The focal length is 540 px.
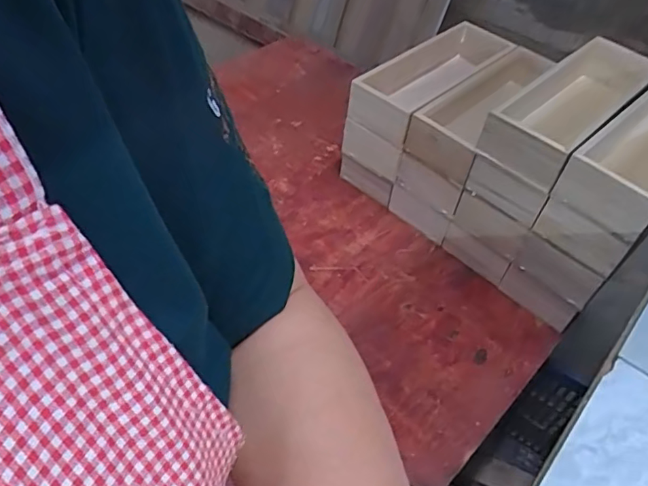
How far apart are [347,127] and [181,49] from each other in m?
0.661

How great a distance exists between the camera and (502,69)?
0.852 metres

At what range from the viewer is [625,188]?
547mm

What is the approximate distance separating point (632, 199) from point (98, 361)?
0.555 m

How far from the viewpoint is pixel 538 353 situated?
0.704 meters

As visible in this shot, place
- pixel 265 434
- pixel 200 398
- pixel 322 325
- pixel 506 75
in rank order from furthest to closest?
pixel 506 75
pixel 322 325
pixel 265 434
pixel 200 398

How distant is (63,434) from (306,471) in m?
0.106

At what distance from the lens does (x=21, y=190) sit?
0.405ft

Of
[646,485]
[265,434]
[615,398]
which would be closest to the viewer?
[265,434]

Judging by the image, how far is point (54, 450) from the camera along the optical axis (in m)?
0.131

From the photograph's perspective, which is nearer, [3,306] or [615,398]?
[3,306]

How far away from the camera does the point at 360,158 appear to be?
2.770 ft

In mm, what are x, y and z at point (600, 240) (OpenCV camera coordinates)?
(309, -3, 608)

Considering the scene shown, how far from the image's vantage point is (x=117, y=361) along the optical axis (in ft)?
0.476

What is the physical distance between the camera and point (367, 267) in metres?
0.791

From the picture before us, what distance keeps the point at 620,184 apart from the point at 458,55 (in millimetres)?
457

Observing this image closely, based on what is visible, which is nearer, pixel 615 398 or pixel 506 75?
pixel 615 398

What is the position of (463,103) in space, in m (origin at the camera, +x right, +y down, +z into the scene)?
(0.207, -0.207, 0.809)

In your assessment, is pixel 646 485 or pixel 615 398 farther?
pixel 615 398

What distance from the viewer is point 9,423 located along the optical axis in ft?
0.405

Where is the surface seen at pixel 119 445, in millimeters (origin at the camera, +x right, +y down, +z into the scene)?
(-55, 54, 145)

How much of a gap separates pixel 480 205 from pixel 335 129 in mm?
434

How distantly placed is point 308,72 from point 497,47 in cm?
36.4
